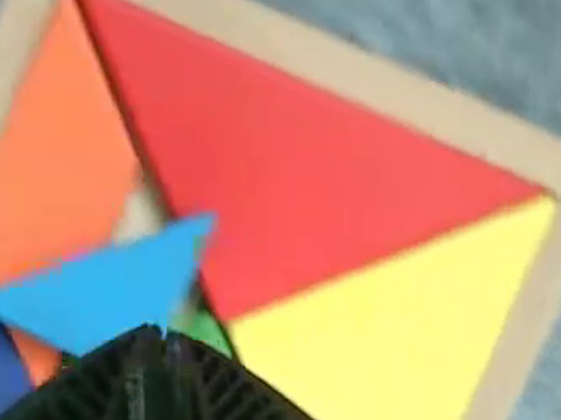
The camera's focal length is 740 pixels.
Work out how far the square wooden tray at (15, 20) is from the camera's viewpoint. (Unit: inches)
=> 5.4 inches.
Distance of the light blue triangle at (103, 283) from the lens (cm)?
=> 14.0 centimetres.
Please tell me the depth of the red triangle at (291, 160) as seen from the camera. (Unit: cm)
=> 14.2 centimetres.
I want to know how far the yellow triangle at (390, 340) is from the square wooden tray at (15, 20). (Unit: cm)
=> 9.5 centimetres.
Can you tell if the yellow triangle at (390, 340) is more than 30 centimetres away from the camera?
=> No.
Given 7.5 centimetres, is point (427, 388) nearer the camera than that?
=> No.
